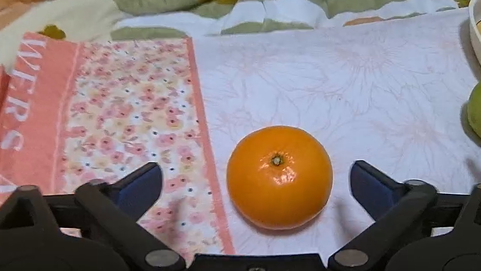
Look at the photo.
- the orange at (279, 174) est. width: 57 millimeters
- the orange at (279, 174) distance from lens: 156 millimeters
